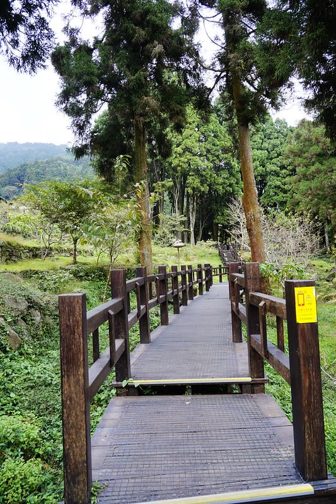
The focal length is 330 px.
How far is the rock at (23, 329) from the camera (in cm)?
465.2
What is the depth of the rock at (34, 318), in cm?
513.5
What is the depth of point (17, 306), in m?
4.94
